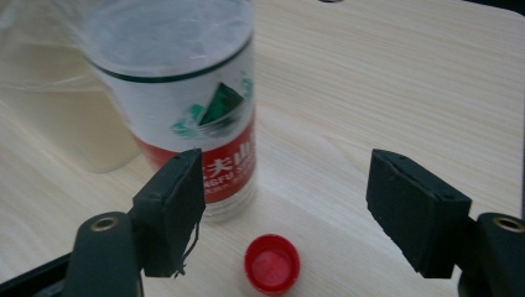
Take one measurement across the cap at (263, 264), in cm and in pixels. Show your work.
Real size: about 3.2 cm
Endpoints: (244, 264), (300, 264)
Size in the image = 300 - 244 = 56 px
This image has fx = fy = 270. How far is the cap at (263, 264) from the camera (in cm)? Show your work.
Distance = focal length * real size / size in the image = 270 * 3.2 / 56 = 15.4 cm
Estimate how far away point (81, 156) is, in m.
0.192
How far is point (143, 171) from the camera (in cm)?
20.9
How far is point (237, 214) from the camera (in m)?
0.186
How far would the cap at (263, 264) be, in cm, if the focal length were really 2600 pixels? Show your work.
Distance = focal length * real size / size in the image = 2600 * 3.2 / 56 = 148.6 cm
